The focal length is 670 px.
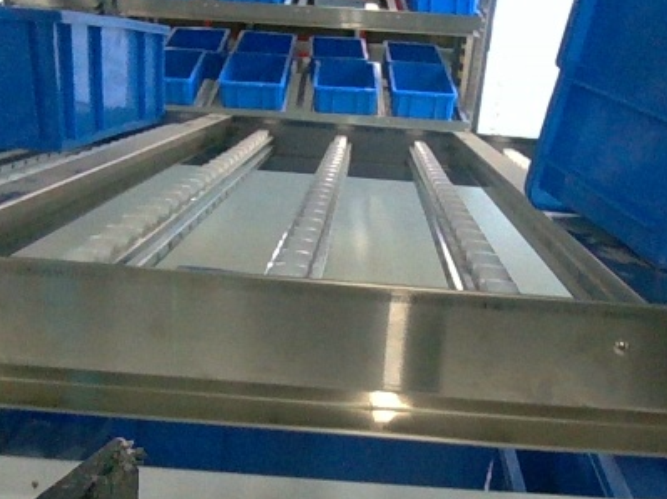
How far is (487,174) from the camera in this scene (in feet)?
2.888

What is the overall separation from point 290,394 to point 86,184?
417 mm

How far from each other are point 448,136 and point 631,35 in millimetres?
765

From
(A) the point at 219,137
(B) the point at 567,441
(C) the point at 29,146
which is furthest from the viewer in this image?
(A) the point at 219,137

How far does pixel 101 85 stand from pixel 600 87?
0.715m

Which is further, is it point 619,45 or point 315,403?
point 619,45

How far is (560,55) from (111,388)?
43.2 cm

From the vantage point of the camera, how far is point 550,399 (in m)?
0.379

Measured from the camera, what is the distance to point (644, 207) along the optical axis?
0.459 meters

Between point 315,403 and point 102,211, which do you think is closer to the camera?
point 315,403

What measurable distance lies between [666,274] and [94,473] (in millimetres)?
475

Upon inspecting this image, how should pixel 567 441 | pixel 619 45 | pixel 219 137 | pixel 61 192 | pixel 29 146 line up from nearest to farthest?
pixel 567 441 < pixel 619 45 < pixel 61 192 < pixel 29 146 < pixel 219 137

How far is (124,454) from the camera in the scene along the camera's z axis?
9.2cm

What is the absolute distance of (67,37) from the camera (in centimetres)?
86.5

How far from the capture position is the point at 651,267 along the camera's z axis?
1.599 ft

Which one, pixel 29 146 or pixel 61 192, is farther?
pixel 29 146

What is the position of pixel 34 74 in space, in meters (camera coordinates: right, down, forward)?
(-0.366, -0.214, 0.853)

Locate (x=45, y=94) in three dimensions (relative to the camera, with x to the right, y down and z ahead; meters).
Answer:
(-0.357, -0.192, 0.862)

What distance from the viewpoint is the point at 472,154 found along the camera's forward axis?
0.991 m

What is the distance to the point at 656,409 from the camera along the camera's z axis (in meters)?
0.378

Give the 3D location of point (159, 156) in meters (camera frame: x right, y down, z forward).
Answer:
(-0.233, -0.124, 0.923)

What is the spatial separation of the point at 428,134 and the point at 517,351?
95.2cm

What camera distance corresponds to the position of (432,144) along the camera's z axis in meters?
1.269
